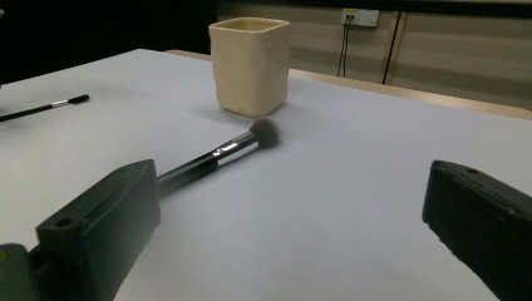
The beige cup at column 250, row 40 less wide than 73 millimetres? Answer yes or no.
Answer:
no
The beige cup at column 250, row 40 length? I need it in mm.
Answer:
136 millimetres
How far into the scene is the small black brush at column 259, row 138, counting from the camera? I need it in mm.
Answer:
290 millimetres
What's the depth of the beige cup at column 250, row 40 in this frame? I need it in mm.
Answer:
296 millimetres
